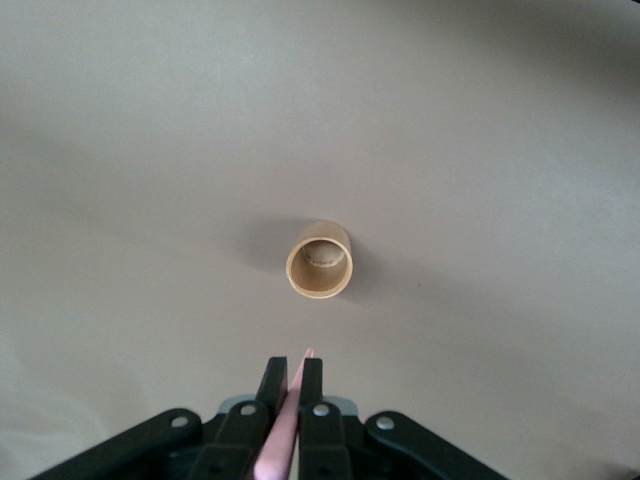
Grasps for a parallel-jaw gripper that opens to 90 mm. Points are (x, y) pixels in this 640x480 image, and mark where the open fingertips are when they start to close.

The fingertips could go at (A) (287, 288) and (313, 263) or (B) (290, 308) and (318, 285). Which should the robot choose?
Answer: A

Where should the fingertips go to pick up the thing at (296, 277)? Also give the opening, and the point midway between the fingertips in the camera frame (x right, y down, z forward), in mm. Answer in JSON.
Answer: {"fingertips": [[295, 239], [352, 251]], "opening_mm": 90, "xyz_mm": [2, 6, 598]}

